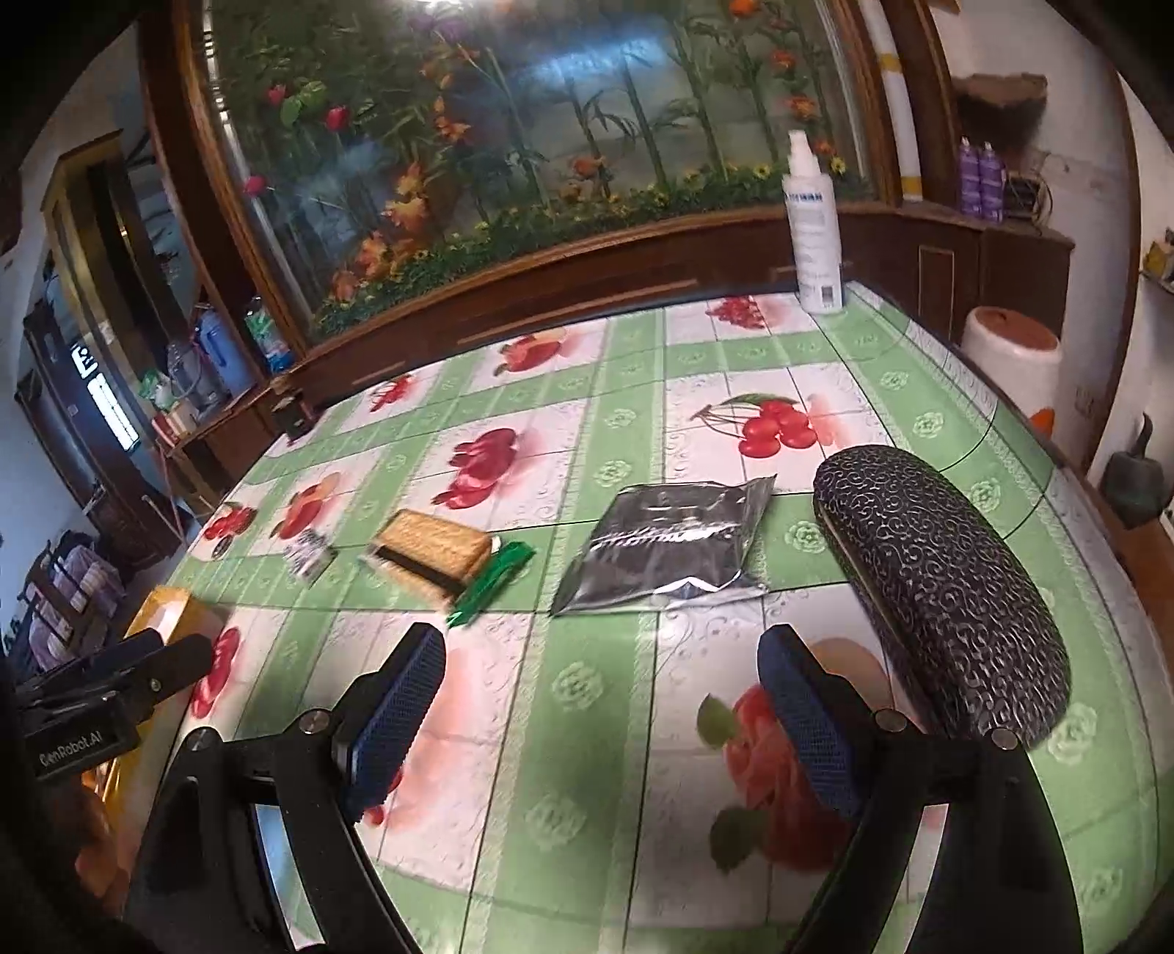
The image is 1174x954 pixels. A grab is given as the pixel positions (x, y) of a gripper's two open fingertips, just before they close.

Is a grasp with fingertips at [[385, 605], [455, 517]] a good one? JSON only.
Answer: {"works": true}

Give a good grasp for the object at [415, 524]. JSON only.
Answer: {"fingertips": [[400, 611], [470, 523]]}

